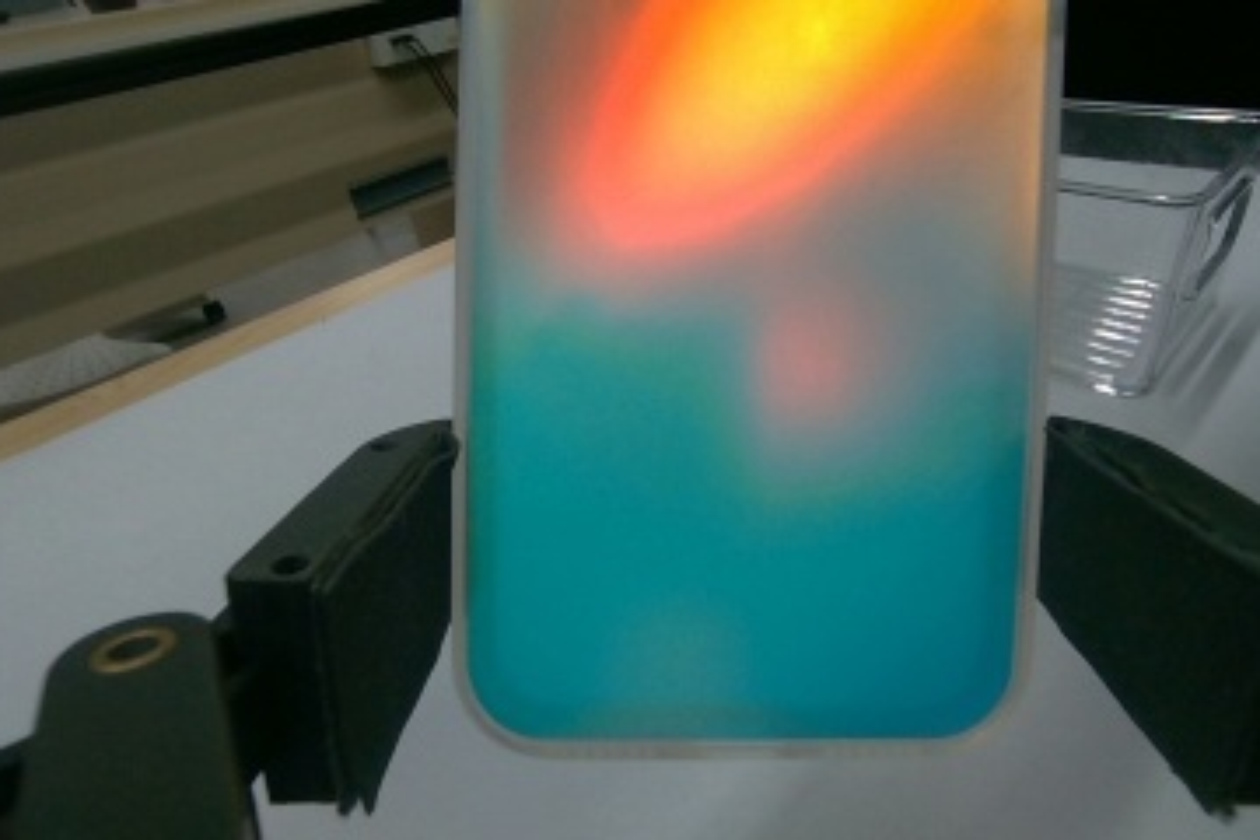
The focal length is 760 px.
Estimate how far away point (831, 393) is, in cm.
9.2
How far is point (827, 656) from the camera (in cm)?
9.1
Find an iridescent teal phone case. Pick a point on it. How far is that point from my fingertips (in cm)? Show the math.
Where the fingertips would meet: at (730, 470), depth ≈ 11.4 cm
Iridescent teal phone case: at (754, 166), depth ≈ 9.0 cm
Ahead = object depth - fingertip depth = 9.0 - 11.4 = -2.4 cm
Right of the fingertips ≈ 0.1 cm
Down from the fingertips ≈ -3.8 cm
Distance = √(ahead² + right² + down²) = √((-2.4)² + 0.1² + (-3.8)²) = 4.5 cm
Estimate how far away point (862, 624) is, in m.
0.091
